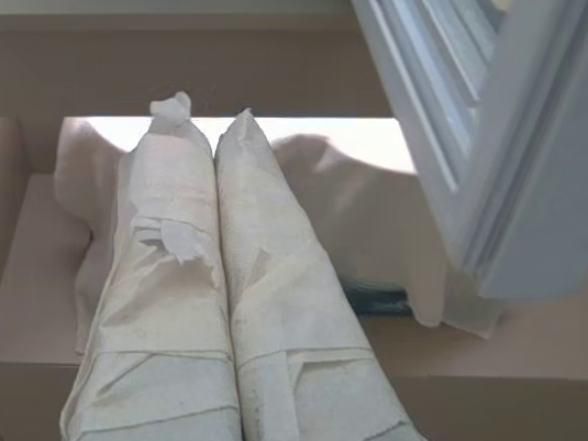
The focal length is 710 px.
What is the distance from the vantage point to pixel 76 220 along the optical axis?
39.15 inches

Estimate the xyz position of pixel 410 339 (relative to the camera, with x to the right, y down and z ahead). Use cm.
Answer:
(13.7, 14.6, 93.8)

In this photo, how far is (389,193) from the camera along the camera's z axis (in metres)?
0.800

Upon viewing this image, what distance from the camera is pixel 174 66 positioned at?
54.1 cm

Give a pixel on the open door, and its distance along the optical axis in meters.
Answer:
(553, 79), 0.253 meters

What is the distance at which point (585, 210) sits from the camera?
29.3cm

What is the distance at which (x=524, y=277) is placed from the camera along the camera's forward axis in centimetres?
31.9

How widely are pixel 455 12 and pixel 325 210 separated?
44.1cm

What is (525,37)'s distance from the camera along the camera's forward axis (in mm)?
258

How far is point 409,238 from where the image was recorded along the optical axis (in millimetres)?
837

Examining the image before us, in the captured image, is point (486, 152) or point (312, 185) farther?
point (312, 185)

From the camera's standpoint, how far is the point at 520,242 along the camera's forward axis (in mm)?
302

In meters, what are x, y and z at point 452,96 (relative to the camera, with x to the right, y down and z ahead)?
(0.073, -0.060, 0.362)

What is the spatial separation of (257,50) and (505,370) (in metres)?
0.565

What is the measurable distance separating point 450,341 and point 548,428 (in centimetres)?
19.4

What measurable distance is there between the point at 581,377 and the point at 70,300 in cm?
63.4

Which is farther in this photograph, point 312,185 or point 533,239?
point 312,185

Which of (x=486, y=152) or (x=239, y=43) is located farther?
(x=239, y=43)
